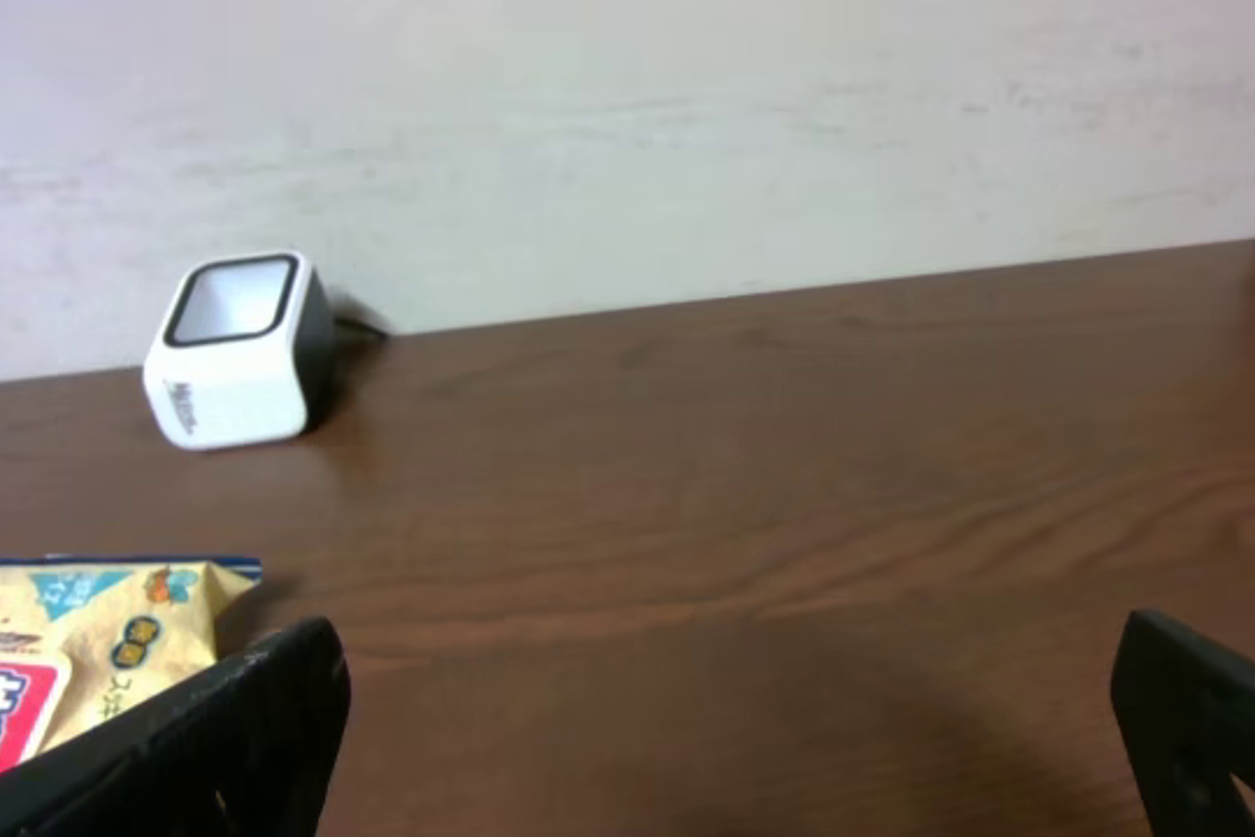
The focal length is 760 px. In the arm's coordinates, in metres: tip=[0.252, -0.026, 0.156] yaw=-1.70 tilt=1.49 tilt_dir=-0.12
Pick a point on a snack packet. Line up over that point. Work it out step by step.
Snack packet: at (101, 635)
Spot straight below the gripper: below the picture
Gap right in the picture ≈ -0.245 m
Gap up in the picture ≈ 0.135 m
Picture right, in the arm's axes = (cos(yaw), sin(yaw)) = (cos(-1.70), sin(-1.70)) = (-0.129, -0.992)
Picture up, in the arm's axes = (-sin(yaw), cos(yaw)) = (0.992, -0.129)
Move = gap right × picture right + gap up × picture up = -0.245 × (-0.129, -0.992) + 0.135 × (0.992, -0.129) = (0.166, 0.226) m
Goal = tip + move = (0.252, -0.026) + (0.166, 0.226) = (0.418, 0.200) m
Length of the move = √(0.166² + 0.226²) = 0.280 m
Already lined up (within 0.02 m)? 0.280 ≥ 0.02, so no
